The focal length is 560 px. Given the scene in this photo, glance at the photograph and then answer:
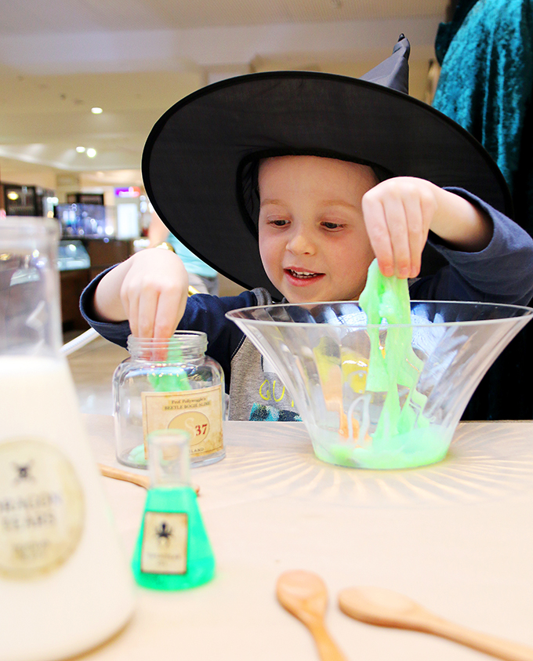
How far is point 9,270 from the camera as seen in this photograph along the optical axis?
26 centimetres

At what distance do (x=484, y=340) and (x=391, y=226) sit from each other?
0.46 feet

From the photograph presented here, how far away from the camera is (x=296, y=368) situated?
1.83ft

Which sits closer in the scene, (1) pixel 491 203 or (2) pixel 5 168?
(1) pixel 491 203

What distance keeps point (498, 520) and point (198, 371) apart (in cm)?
30

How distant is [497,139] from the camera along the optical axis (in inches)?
37.3

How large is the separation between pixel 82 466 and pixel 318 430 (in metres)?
0.33

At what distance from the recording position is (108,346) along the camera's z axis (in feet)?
16.0

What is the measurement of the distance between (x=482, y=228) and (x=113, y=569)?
23.5 inches

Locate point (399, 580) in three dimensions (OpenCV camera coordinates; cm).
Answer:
(7, 14, 31)

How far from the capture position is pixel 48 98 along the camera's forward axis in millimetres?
6832

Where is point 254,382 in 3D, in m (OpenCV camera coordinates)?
(-0.02, 0.09, 0.98)

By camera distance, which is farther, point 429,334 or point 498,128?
point 498,128

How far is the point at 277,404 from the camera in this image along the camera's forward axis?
0.91 m

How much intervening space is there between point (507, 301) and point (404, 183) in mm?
339

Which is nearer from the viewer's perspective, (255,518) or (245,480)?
(255,518)

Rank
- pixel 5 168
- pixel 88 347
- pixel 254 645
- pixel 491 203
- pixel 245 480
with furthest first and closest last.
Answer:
pixel 5 168
pixel 88 347
pixel 491 203
pixel 245 480
pixel 254 645

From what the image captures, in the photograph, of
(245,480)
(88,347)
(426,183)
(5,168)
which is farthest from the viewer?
(5,168)

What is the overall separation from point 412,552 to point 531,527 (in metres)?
0.10

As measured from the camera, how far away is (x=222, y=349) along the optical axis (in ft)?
3.37

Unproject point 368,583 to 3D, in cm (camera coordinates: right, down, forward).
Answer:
(6, 14, 31)

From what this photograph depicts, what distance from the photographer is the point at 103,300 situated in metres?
0.79

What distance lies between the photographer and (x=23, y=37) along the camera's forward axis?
521 cm
